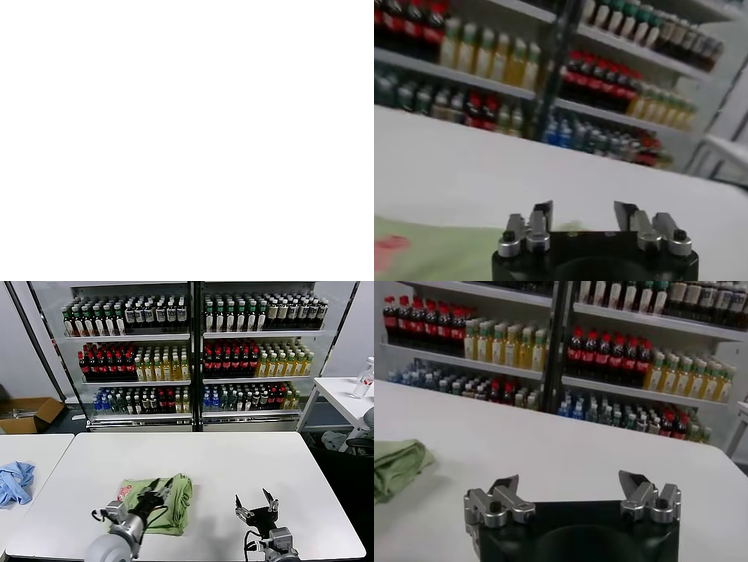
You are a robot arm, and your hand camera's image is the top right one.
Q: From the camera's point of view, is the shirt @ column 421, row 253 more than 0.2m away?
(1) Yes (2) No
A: 1
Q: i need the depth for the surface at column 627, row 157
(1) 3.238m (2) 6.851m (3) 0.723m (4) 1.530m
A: 4
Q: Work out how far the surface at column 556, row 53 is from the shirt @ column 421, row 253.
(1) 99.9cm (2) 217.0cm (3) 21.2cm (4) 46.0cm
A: 1
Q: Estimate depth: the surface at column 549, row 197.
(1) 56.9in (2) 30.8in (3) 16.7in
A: 3
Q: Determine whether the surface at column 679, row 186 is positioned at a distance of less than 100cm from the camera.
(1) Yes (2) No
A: 1
